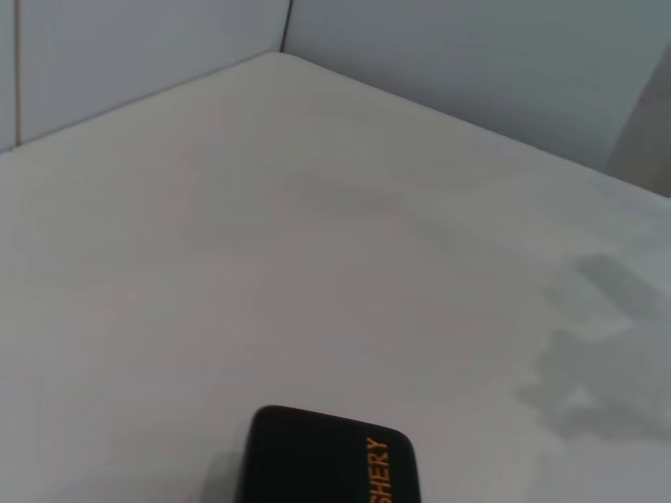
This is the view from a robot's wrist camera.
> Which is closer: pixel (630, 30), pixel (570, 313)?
Pixel (570, 313).
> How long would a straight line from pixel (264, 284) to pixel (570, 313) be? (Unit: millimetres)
208 millimetres.
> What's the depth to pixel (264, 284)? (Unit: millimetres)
366 millimetres.
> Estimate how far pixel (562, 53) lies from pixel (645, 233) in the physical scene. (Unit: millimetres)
212 millimetres.
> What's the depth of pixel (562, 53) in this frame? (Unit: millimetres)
662 millimetres.
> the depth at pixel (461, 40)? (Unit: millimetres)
683 millimetres.
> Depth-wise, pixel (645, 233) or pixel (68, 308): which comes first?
Pixel (68, 308).
